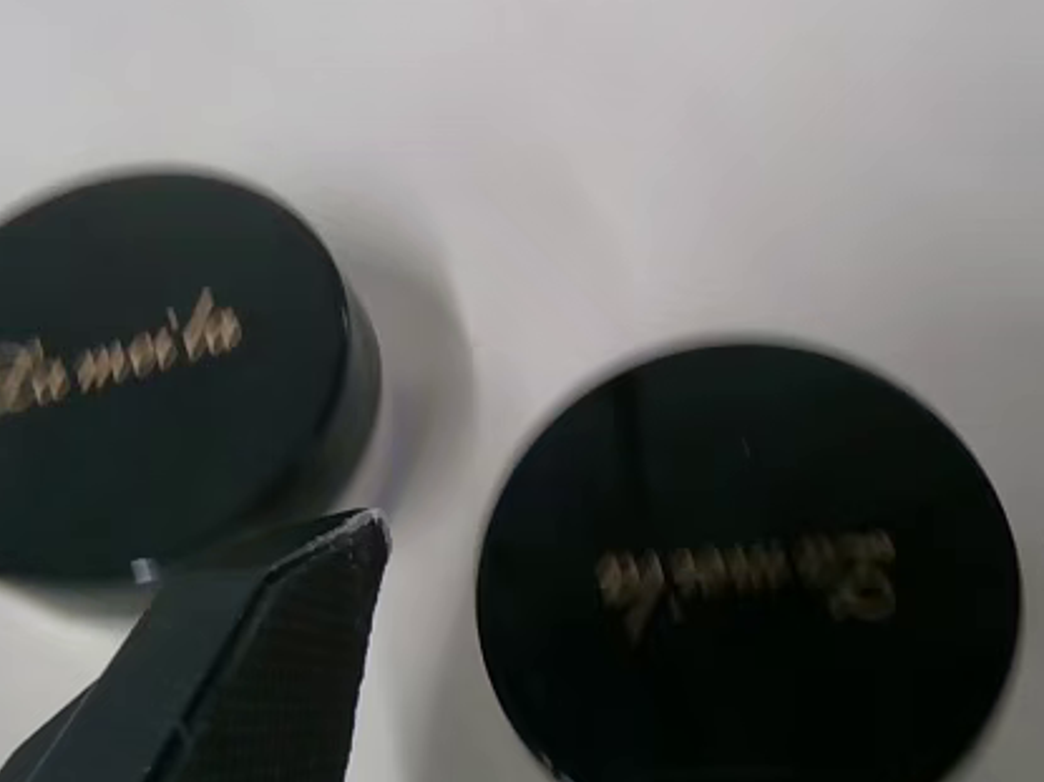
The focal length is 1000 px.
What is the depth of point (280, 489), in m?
0.101
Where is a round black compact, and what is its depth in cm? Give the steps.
Position in the image: (748, 569)
Endpoints: (479, 599), (1020, 599)
Apparent span = 1020 − 479 = 541 px
Physical span ≈ 4.9 cm
Depth = focal length × physical span ÷ apparent span = 1000 × 4.9 ÷ 541 = 9.1 cm
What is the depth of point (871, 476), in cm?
9.2
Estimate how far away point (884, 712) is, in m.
0.084
